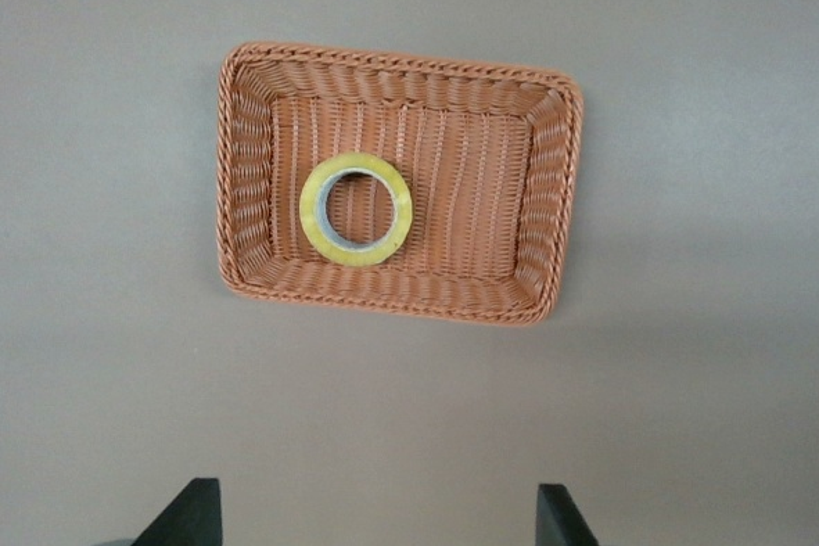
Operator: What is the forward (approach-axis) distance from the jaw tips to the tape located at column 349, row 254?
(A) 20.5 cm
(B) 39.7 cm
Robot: B
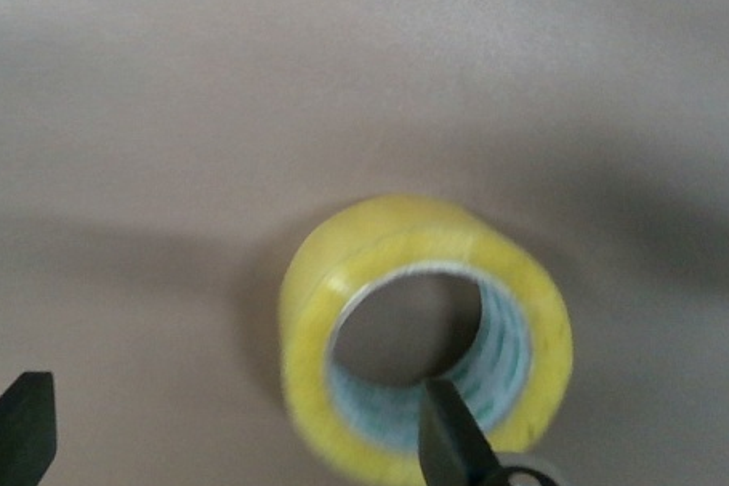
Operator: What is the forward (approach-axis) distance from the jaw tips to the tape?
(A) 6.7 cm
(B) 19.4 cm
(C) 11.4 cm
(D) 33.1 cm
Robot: A
